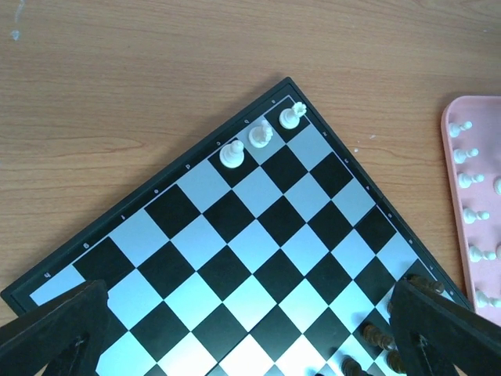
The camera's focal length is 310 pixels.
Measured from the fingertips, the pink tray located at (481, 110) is 0.377 m away.
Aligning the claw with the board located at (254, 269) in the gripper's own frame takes 0.004 m to the right and 0.091 m down.
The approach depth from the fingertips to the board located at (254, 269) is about 0.124 m.
